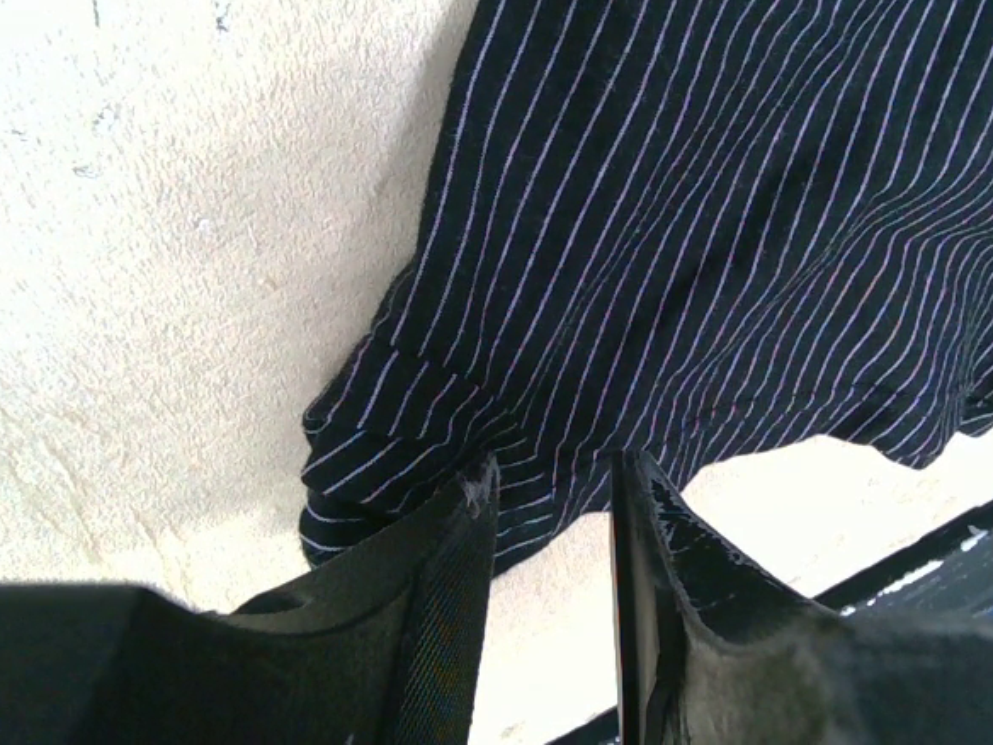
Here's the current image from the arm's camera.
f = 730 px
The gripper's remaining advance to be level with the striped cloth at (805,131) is 4.7 cm.
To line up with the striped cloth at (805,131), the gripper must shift right.
